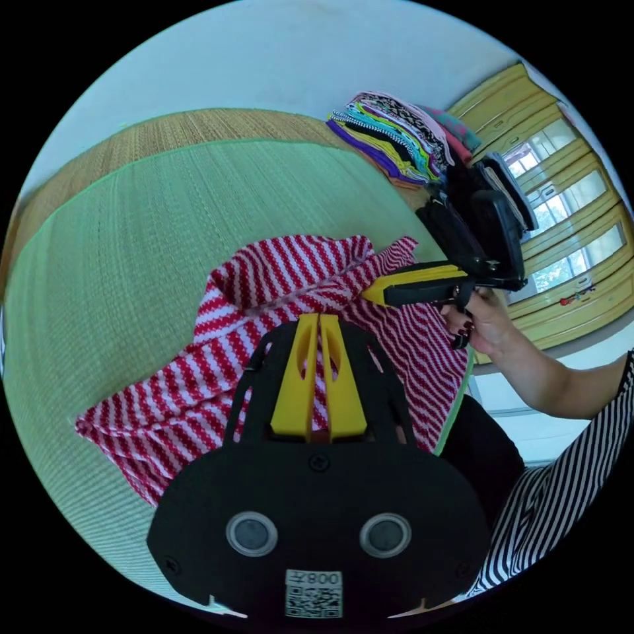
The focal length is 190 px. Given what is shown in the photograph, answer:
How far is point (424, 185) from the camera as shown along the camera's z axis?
753mm

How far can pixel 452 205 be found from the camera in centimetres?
75.6

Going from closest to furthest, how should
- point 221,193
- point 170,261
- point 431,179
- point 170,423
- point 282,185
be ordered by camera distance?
point 170,423 < point 170,261 < point 221,193 < point 282,185 < point 431,179

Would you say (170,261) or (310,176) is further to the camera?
(310,176)

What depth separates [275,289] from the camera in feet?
0.77

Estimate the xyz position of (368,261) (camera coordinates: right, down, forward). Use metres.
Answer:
(0.080, -0.105, 0.293)

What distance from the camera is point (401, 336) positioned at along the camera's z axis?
0.31 m

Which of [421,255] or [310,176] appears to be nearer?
[310,176]

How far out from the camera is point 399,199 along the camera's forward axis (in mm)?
540

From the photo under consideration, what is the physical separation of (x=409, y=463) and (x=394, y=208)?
63.7 cm

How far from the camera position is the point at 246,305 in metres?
0.21

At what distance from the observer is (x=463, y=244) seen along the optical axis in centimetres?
69.1

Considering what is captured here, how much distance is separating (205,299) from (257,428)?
15.6 centimetres

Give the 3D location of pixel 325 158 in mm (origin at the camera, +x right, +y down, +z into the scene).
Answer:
(14, -478, 411)

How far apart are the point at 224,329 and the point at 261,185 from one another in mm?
287

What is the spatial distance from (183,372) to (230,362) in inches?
2.15

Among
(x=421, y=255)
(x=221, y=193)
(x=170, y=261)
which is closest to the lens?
(x=170, y=261)

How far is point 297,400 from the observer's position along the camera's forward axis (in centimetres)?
7.2

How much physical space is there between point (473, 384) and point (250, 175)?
7.974 ft

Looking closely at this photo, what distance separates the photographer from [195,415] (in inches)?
6.19

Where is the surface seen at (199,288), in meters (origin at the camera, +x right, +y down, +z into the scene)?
(-0.149, -0.044, 0.197)

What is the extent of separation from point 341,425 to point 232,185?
380mm

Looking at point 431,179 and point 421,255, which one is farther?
point 431,179
